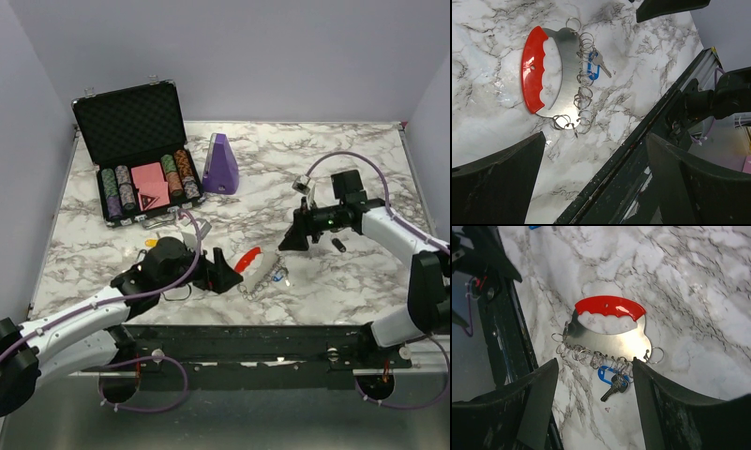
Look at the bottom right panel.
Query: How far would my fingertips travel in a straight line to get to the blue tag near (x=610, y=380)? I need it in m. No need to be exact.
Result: About 0.11 m
